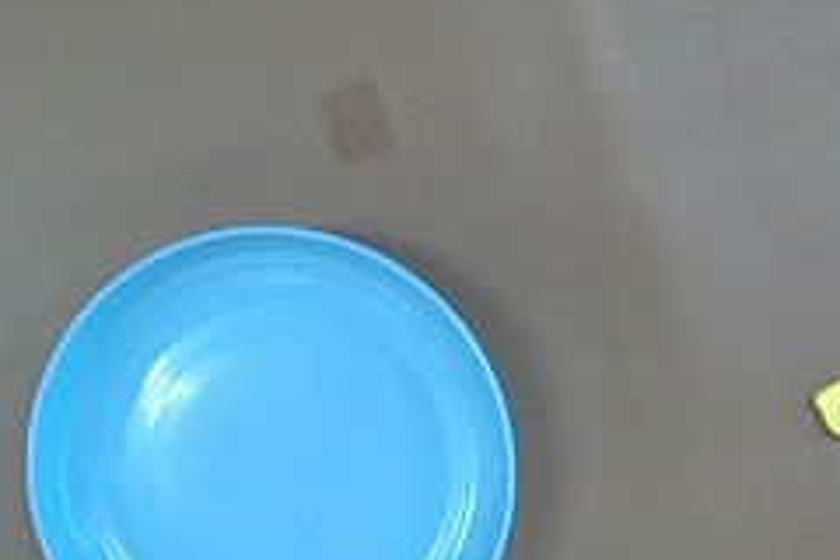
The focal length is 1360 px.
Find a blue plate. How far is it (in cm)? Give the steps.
Position in the image: (274, 467)
Edge pixels: (26, 470), (516, 470)
Apparent span = 516 − 26 = 490 px
Real span ≈ 19.8 cm
Distance = focal length × real span / apparent span = 1360 × 19.8 / 490 = 55.0 cm
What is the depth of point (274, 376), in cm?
56.2
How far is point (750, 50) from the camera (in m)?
0.549
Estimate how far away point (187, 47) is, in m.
0.553
